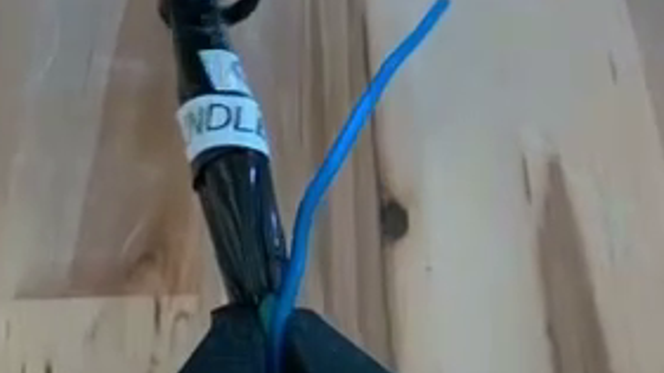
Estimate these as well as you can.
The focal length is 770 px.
further back: the spot at pixel (10, 329) or the spot at pixel (591, 10): the spot at pixel (591, 10)
the spot at pixel (388, 211) z-depth: 15.4 centimeters
camera-to-spot at pixel (235, 263) distance: 10.7 centimeters
est. distance the spot at pixel (388, 211) to the spot at pixel (10, 329): 7.9 centimeters
the spot at pixel (353, 72) camera range: 17.0 centimeters
direct distance the spot at pixel (178, 216)–the spot at pixel (393, 206): 4.3 centimeters
the spot at pixel (178, 216) camera depth: 15.5 centimeters
